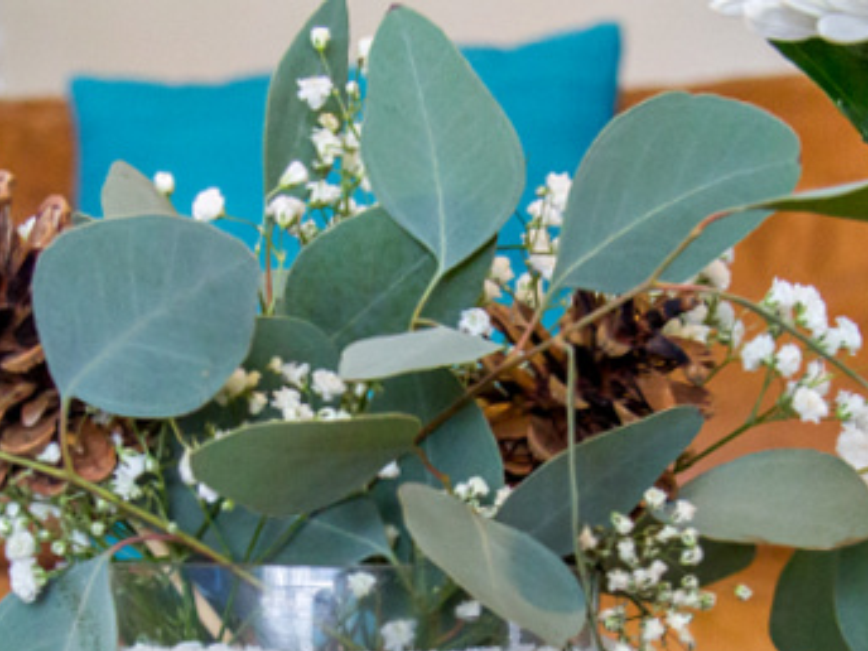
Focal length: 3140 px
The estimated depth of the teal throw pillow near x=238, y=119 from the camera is 1.9 meters.
